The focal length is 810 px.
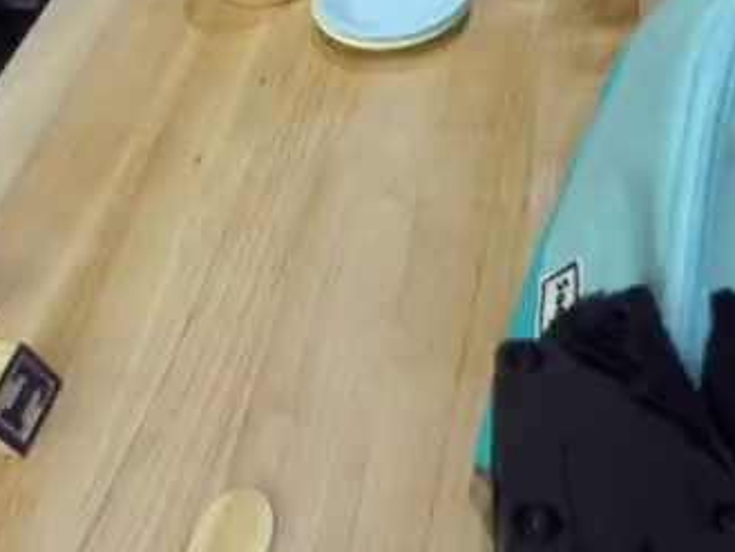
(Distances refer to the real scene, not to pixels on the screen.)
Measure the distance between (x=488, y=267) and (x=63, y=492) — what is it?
0.163 m

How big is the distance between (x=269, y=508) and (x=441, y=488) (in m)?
0.054

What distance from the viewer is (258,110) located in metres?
0.382

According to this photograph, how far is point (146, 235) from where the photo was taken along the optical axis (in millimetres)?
348

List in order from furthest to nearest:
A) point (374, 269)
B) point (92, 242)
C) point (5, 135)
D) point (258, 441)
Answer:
point (5, 135) → point (92, 242) → point (374, 269) → point (258, 441)

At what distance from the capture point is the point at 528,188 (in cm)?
32.4

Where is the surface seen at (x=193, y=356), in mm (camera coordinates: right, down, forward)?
(-62, 29, 308)

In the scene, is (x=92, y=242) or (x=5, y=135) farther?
(x=5, y=135)

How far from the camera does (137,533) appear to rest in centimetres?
27.3

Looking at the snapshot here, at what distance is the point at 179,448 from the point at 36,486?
0.048 meters

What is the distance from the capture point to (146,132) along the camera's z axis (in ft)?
1.266

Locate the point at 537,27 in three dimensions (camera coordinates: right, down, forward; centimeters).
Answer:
(8.2, -12.0, 38.2)

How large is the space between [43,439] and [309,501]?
0.326 feet

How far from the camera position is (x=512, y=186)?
0.326 meters

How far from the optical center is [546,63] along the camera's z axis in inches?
14.41

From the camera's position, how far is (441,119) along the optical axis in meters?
0.356

